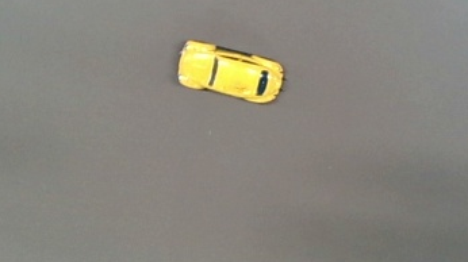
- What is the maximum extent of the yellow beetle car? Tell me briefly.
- 10.6 cm or so.
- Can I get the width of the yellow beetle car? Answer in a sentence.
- I'd estimate 4.5 cm.
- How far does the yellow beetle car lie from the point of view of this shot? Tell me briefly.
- 51.5 cm.
